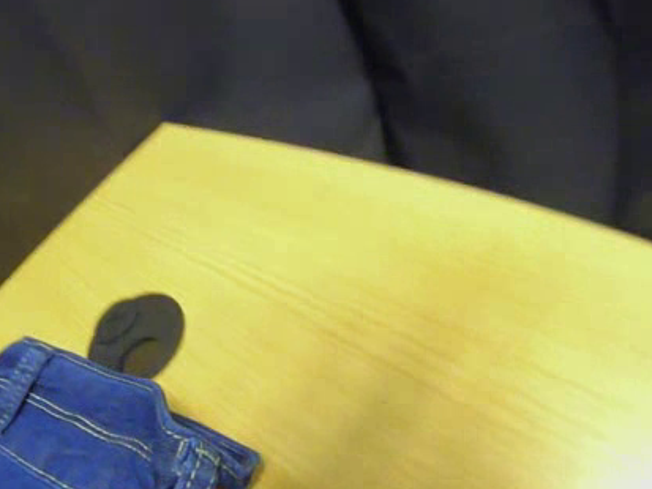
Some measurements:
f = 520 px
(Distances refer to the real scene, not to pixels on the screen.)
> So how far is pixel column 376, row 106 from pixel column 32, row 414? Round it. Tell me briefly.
44 cm
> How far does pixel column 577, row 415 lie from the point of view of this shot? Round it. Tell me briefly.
About 15 cm.
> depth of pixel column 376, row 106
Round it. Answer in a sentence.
The camera is 49 cm from pixel column 376, row 106.
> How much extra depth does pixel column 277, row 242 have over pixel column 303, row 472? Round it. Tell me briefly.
Just about 8 cm.
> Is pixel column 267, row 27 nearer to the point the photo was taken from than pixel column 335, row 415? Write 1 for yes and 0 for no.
0
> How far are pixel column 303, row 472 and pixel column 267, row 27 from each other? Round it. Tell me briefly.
Straight line: 37 cm.
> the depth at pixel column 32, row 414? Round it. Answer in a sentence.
It's roughly 15 cm from the lens.
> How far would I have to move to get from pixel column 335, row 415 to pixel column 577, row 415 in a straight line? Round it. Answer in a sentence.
I'd say 9 cm.
